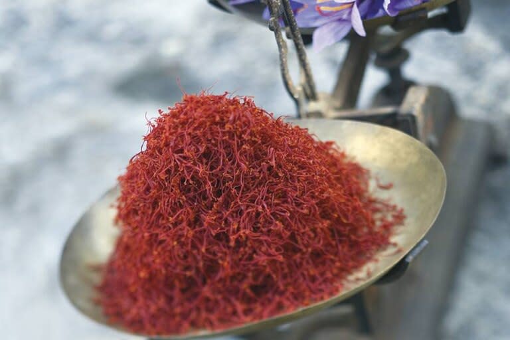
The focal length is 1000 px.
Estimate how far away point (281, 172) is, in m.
0.609
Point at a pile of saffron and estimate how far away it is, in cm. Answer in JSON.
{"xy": [236, 220], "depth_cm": 61.3}
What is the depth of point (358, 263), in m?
0.660
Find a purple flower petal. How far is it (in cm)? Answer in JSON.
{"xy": [330, 34], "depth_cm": 66.7}
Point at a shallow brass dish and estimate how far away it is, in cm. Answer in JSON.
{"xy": [357, 143], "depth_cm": 72.2}
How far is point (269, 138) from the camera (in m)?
0.610
